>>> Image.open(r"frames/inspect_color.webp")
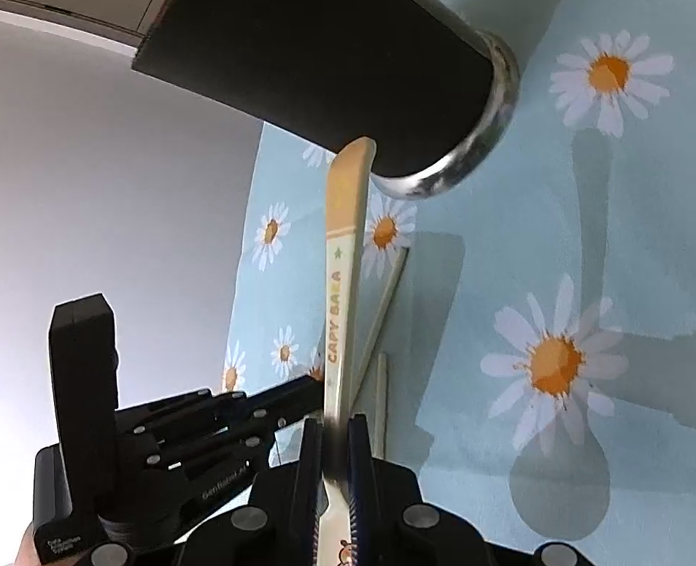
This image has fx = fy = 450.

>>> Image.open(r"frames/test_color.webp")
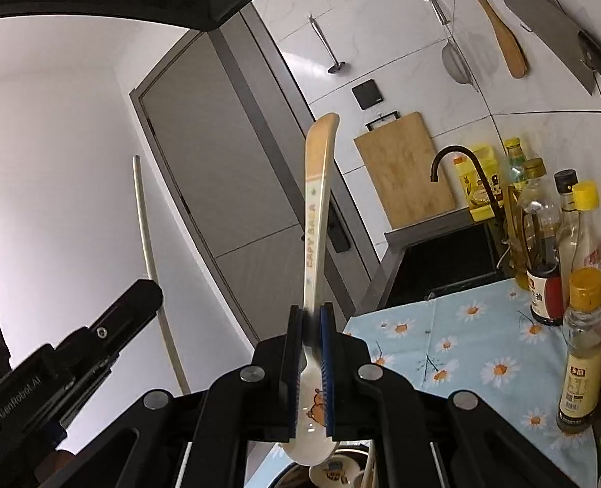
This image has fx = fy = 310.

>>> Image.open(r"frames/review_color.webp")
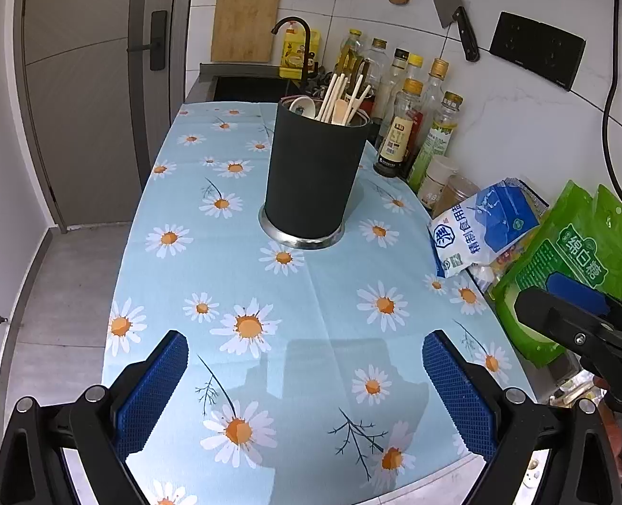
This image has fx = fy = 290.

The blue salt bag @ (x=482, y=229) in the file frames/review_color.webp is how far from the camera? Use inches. 14.7 inches
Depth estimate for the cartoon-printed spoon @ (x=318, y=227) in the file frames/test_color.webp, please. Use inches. 4.6 inches
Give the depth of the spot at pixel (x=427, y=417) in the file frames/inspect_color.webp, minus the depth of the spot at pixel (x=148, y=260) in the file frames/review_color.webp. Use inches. -4.3 inches
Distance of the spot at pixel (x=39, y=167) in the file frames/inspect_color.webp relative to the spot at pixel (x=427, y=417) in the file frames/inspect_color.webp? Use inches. 58.2 inches
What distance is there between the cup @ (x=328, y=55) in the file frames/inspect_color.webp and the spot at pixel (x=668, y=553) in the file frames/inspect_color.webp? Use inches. 8.8 inches
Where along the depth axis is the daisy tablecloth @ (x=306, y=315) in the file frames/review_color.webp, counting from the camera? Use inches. 11.9 inches
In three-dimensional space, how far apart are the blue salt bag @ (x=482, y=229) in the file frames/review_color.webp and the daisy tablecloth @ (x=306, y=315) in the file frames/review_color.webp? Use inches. 11.0 inches
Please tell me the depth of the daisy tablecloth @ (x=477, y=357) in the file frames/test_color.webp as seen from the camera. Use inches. 16.0 inches
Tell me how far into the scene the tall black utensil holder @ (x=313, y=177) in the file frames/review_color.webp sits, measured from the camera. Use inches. 12.2 inches
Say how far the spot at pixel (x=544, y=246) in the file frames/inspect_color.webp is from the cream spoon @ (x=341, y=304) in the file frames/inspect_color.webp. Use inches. 4.2 inches
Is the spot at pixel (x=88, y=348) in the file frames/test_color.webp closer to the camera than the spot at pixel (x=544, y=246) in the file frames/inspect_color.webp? Yep
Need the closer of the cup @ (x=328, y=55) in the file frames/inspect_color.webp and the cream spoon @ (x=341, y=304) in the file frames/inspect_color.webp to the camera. The cream spoon
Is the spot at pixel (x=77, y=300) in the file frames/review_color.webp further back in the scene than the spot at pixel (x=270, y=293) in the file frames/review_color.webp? Yep
